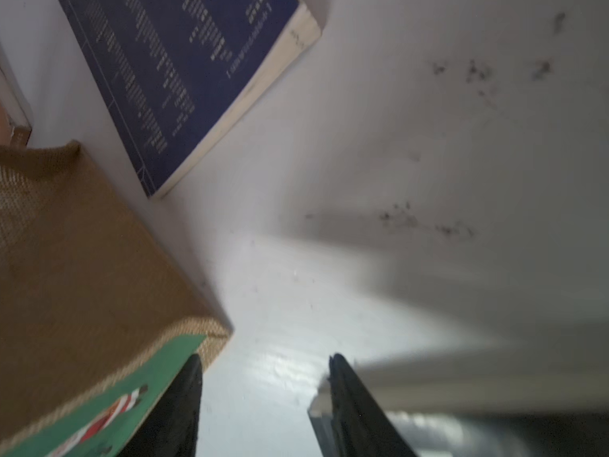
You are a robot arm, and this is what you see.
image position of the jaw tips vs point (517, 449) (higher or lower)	higher
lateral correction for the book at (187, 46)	left
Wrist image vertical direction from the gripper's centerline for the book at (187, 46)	up
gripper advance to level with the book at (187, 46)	9.7 centimeters
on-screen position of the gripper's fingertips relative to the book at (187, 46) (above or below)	below
